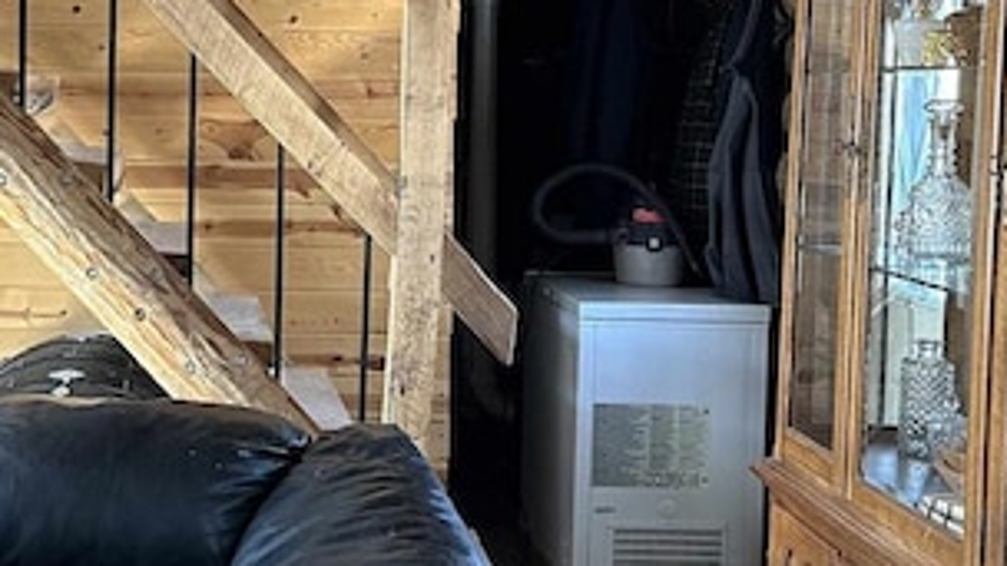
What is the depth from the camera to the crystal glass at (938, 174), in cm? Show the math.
Edges: (939, 102), (939, 261)
Real span parallel to the image plane ≈ 25.5 cm
Span in pixels = 261 - 102 = 159 px
Focal length ≈ 1600 px
Distance from the camera = focal length · real span / span in pixels = 1600 · 25.5 / 159 = 256.6 cm
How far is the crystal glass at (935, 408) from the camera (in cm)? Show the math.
Edges: (928, 339), (928, 463)
Real span parallel to the image plane ≈ 20.0 cm
Span in pixels = 463 - 339 = 124 px
Distance from the camera = focal length · real span / span in pixels = 1600 · 20.0 / 124 = 258.1 cm
